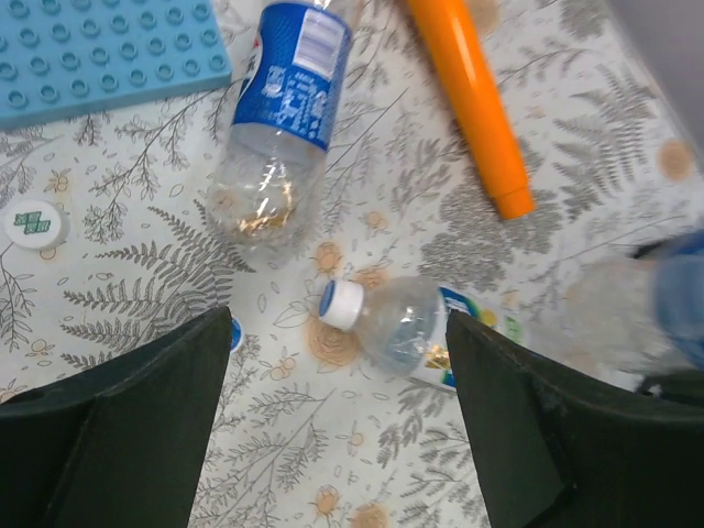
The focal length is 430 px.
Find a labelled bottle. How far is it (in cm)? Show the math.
Position in the image: (265, 191)
Opposite edges: (235, 111), (331, 131)
Apparent size = √((331 - 235)² + (131 - 111)²) = 98 px
True size ≈ 5.7 cm
Depth = focal length × true size / apparent size = 430 × 5.7 / 98 = 25.0 cm
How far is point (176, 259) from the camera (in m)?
0.277
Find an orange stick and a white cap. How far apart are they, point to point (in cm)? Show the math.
Orange stick: at (443, 21), depth ≈ 29.9 cm
White cap: at (343, 296), depth ≈ 26.0 cm
Offset in the image plane ≈ 20.2 cm
Depth offset = 29.9 - 26.0 = 3.9 cm
Total distance = √(offset in the image plane² + depth offset²) = √(20.2² + 3.9²) = 20.6 cm
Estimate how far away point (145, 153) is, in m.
0.272
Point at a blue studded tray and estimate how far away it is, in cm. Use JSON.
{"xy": [77, 57], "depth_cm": 24.2}
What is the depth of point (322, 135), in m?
0.258
